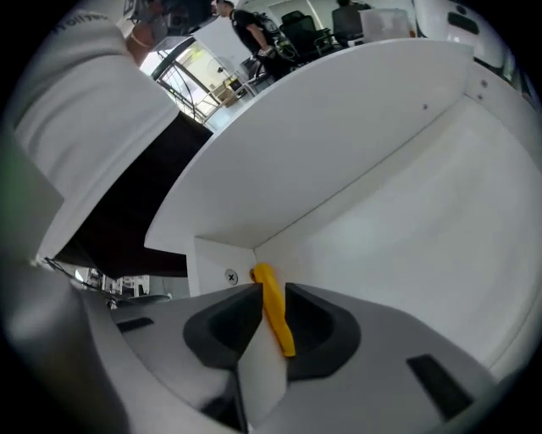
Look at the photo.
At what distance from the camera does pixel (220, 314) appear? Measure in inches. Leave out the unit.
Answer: 2.3
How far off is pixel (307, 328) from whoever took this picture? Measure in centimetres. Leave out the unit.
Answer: 7.4
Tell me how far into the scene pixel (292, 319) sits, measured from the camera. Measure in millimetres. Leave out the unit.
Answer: 90
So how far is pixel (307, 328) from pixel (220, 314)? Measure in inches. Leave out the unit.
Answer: 2.4
